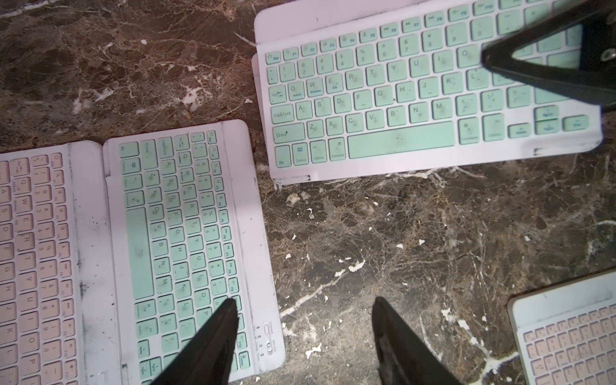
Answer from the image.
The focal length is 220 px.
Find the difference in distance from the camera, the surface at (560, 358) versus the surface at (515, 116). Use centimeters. 10 cm.
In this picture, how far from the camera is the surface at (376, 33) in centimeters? 19 cm.
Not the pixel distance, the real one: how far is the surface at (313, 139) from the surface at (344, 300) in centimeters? 17 cm.
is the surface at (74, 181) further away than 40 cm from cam No.
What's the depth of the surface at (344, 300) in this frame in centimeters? 24 cm.
